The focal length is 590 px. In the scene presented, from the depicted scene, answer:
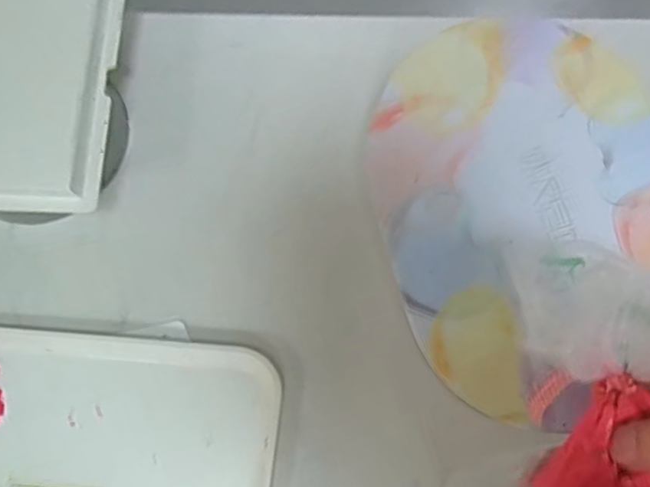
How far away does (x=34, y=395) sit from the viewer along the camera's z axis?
56.4cm

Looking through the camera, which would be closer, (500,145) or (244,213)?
(500,145)

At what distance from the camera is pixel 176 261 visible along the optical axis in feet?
1.897

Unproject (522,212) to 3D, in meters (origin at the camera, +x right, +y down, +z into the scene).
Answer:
(0.161, -0.025, 0.464)

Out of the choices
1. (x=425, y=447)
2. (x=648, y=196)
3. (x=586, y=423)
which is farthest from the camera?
(x=425, y=447)

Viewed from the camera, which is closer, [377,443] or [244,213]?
[377,443]

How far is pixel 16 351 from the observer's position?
587 mm

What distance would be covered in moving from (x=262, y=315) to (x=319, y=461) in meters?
0.141

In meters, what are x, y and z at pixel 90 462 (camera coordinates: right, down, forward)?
(-0.198, 0.191, 0.532)

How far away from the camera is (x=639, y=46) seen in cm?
57.0

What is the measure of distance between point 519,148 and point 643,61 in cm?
21.2

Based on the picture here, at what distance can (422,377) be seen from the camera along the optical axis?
0.523m

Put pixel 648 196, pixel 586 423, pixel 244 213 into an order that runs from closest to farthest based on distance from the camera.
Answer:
pixel 586 423
pixel 648 196
pixel 244 213

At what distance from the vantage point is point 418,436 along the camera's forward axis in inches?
19.87

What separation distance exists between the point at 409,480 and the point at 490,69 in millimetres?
357

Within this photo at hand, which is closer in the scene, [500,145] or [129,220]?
[500,145]

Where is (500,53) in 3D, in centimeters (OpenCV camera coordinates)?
(14.9, -15.9, 49.6)

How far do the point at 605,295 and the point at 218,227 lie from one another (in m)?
0.389

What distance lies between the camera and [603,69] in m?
0.486

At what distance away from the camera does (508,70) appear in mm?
493

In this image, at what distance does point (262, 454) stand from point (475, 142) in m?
0.318

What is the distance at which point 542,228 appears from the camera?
459 millimetres

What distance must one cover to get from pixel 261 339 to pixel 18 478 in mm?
240
